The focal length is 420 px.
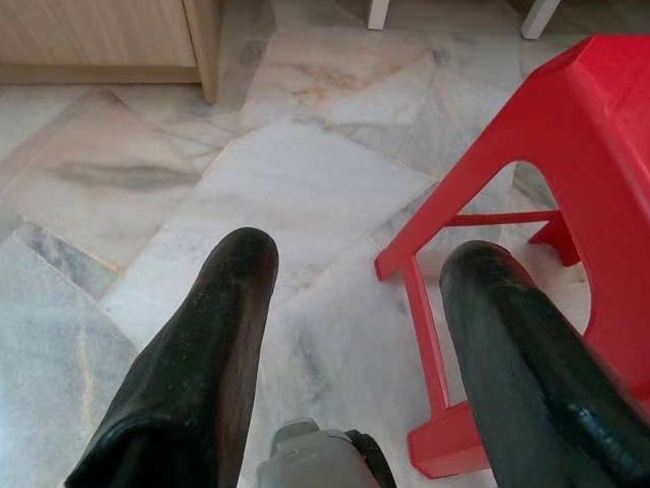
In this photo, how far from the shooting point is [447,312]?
4.03 inches

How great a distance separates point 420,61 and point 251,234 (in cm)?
98.5

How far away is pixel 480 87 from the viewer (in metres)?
0.930

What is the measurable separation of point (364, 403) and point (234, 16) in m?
0.894

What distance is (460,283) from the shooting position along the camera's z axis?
94mm

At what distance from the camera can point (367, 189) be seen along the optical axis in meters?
0.769

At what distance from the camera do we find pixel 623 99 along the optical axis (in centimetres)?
26.2

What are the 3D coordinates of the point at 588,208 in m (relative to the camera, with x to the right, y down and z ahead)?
(0.173, -0.024, 0.266)

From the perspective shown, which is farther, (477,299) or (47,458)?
(47,458)

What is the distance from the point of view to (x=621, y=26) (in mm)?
1089

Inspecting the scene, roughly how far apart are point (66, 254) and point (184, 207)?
19.8 centimetres

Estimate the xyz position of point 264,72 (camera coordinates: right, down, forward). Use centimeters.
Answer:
(-13.1, -37.2, 88.7)

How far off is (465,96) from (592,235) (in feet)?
2.428

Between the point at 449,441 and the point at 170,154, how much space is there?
0.657 meters

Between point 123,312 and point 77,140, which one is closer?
point 123,312

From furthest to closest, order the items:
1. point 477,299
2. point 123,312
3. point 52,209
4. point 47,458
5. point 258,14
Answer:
point 258,14 → point 52,209 → point 123,312 → point 47,458 → point 477,299

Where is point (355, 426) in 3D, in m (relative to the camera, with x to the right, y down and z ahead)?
(0.043, 0.256, 0.574)

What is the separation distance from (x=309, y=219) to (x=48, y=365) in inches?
17.60

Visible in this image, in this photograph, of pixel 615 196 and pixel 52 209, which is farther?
pixel 52 209

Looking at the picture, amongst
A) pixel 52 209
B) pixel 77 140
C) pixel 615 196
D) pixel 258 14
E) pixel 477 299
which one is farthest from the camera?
pixel 258 14

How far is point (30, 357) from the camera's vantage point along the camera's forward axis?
1.902ft

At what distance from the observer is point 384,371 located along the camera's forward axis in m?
0.612

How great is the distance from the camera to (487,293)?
0.263ft
